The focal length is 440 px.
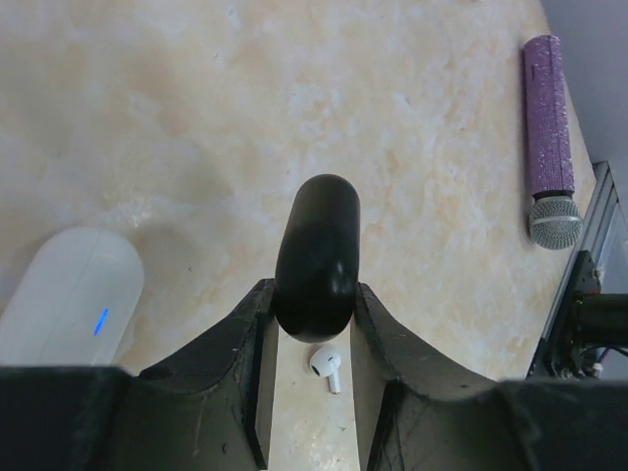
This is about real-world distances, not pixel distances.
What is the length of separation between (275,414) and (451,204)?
0.231 meters

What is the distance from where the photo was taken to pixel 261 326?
0.102 metres

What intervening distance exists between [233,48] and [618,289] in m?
0.703

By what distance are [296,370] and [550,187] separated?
0.351m

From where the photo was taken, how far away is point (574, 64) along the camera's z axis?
64.1 cm

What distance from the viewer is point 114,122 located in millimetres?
188

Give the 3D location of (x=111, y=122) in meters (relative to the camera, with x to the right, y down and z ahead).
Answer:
(-0.088, -0.049, 0.188)

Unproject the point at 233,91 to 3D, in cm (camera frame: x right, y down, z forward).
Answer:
(-4.3, -7.7, 23.2)

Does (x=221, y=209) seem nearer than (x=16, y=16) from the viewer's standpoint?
No

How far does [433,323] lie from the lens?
33.7 centimetres

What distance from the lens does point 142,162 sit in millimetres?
196

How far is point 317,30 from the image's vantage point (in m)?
0.279

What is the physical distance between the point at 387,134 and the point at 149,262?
0.199 metres

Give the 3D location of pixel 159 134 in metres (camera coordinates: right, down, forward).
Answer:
(-0.072, -0.047, 0.202)

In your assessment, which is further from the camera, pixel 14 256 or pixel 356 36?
pixel 356 36

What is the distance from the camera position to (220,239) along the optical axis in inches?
8.61

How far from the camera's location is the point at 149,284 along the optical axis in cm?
19.2

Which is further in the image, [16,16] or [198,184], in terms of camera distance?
[198,184]

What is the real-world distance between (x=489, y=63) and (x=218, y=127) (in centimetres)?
34.2

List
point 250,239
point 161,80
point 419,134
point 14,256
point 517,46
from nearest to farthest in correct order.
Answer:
point 14,256, point 161,80, point 250,239, point 419,134, point 517,46

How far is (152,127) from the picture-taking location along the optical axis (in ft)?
0.656

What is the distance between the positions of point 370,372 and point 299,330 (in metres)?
0.037

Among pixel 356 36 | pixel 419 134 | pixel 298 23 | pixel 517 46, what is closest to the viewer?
pixel 298 23
